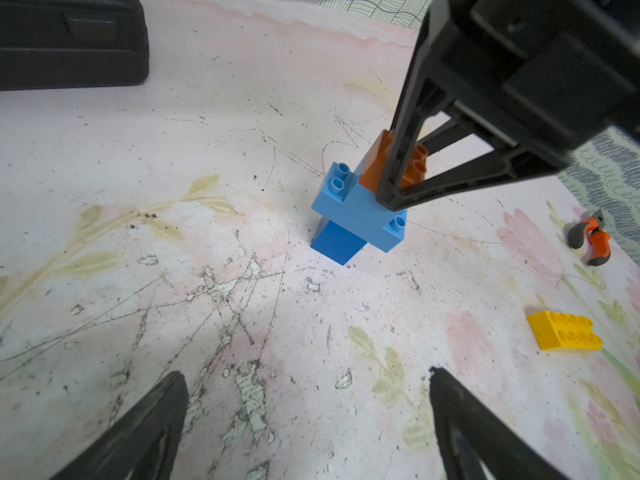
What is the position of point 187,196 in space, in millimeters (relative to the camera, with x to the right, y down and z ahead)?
(-100, -30, 196)

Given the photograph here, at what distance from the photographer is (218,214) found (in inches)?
7.86

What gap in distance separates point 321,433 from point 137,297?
13.1 cm

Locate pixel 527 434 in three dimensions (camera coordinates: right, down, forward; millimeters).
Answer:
(161, 142, 220)

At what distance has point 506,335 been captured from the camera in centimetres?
26.4

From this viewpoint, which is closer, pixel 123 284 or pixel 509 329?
pixel 123 284

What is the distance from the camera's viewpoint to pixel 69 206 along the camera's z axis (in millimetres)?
160

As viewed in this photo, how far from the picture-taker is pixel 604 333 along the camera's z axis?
332 millimetres

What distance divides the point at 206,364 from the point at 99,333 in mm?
57

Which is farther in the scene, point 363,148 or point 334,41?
point 334,41

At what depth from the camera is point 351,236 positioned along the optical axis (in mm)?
198

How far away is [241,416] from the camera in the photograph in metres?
0.149

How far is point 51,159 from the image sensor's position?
0.168 m

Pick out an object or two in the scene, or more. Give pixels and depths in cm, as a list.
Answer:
- light blue brick (357, 212): 17.7 cm
- darker blue brick (335, 243): 20.9 cm
- yellow brick (563, 331): 27.0 cm
- pliers (593, 241): 42.8 cm
- floral mat (95, 166): 17.8 cm

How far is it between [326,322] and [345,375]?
34 mm

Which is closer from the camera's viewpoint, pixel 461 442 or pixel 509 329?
pixel 461 442

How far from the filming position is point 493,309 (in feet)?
0.899

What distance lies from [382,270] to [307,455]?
137mm
